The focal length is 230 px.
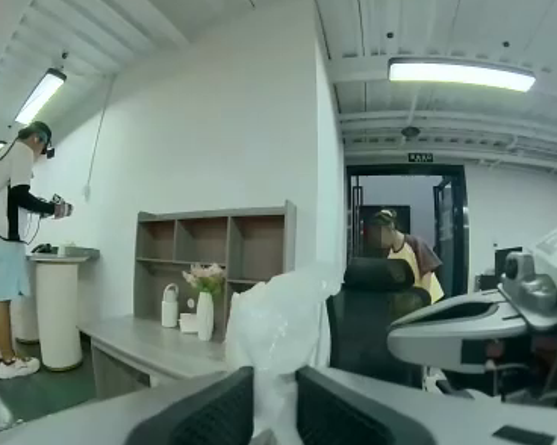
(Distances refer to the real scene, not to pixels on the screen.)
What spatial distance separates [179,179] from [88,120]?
5.487 ft

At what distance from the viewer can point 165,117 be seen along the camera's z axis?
138.7 centimetres

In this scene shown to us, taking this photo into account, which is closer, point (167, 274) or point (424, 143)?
point (167, 274)

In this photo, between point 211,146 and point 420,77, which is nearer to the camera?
point 211,146

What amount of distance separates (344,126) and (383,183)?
5.968 feet

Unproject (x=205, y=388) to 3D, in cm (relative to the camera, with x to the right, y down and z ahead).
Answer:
(-3.0, 6.7, 7.6)

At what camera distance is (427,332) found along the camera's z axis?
0.133 m

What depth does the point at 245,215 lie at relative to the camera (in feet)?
3.103

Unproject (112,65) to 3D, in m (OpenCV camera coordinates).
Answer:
(-1.527, -1.539, 1.685)

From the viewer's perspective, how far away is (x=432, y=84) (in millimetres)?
1873

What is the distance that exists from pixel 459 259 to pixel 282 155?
10.816ft

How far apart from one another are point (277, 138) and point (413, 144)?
2.666 metres

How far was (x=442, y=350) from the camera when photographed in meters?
0.122

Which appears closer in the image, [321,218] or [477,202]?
[321,218]

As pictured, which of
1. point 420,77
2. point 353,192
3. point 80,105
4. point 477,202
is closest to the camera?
point 420,77

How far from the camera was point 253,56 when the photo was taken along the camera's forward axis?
123.3 cm

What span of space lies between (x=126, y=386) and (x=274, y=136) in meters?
1.534

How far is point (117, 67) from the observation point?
172.2 cm

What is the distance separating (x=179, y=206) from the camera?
121.0 cm

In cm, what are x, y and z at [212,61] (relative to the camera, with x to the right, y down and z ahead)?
(-41.9, -107.4, 134.2)

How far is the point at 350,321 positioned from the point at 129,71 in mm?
2651

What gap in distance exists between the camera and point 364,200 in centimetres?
401.7

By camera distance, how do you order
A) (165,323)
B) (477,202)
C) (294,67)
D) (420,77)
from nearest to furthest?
(165,323)
(294,67)
(420,77)
(477,202)
